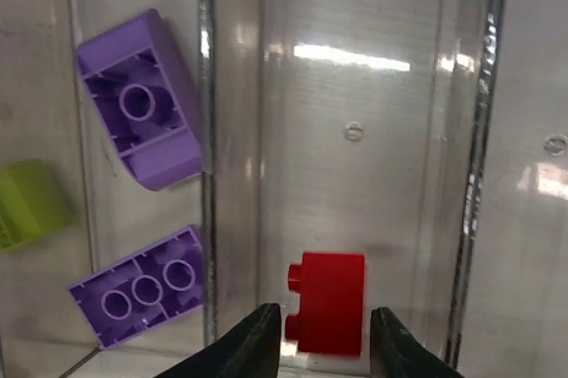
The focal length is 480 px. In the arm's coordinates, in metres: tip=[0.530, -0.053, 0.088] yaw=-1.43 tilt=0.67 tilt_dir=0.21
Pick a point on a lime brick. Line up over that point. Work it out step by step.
Lime brick: pixel (0, 211)
Where the gripper would land: (323, 310)
Offset right in the image ≈ -0.112 m
Offset up in the image ≈ 0.030 m
Image right, in the arm's axes = (cos(yaw), sin(yaw)) = (cos(-1.43), sin(-1.43)) = (0.140, -0.990)
Image up, in the arm's axes = (-sin(yaw), cos(yaw)) = (0.990, 0.140)
Move = offset right × image right + offset up × image up = -0.112 × (0.140, -0.990) + 0.030 × (0.990, 0.140) = (0.014, 0.115) m
New position = tip + move = (0.530, -0.053) + (0.014, 0.115) = (0.544, 0.062) m
Length of the move = √(0.014² + 0.115²) = 0.116 m
Lined up before moving (within 0.02 m)? 0.116 ≥ 0.02, so no
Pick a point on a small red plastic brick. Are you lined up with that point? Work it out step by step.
Small red plastic brick: pixel (327, 289)
Where the gripper would land: (323, 310)
Offset right in the image ≈ 0.001 m
Offset up in the image ≈ 0.007 m
Image right, in the arm's axes = (cos(yaw), sin(yaw)) = (cos(-1.43), sin(-1.43)) = (0.140, -0.990)
Image up, in the arm's axes = (-sin(yaw), cos(yaw)) = (0.990, 0.140)
Move = offset right × image right + offset up × image up = 0.001 × (0.140, -0.990) + 0.007 × (0.990, 0.140) = (0.007, 0.000) m
New position = tip + move = (0.530, -0.053) + (0.007, 0.000) = (0.537, -0.053) m
Length of the move = √(0.007² + 0.000²) = 0.007 m
Lined up (within 0.02 m)? 0.007 < 0.02, so yes
